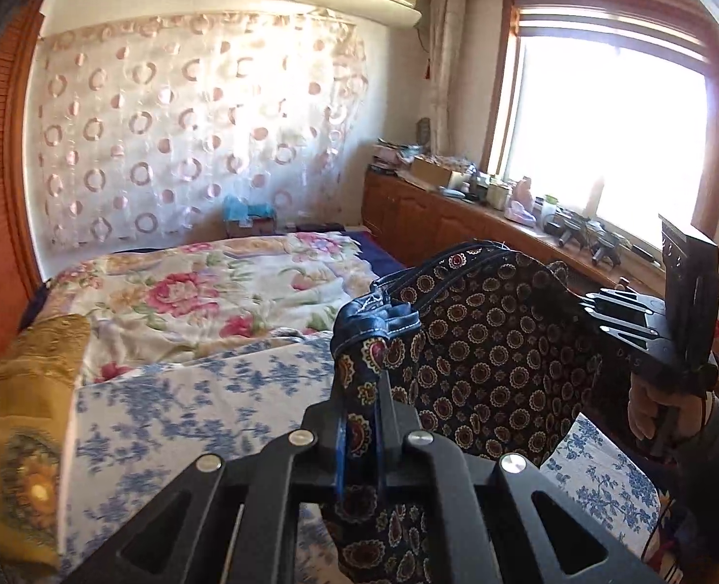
**What's the additional depth of pixel column 330, row 203 compared with pixel column 347, row 403 in centimetres?**
By about 198cm.

**the depth at pixel column 342, row 67 in centimetres?**
That's 158cm.

**Which is the far one, pixel column 238, row 62 or pixel column 243, row 311?**
It would be pixel column 238, row 62.

**I need to know: is pixel column 443, row 120 over 290cm from the camera? (yes/no)**
no

**Where along the depth axis is pixel column 261, row 153, counting from the camera in centimetres?**
167cm.

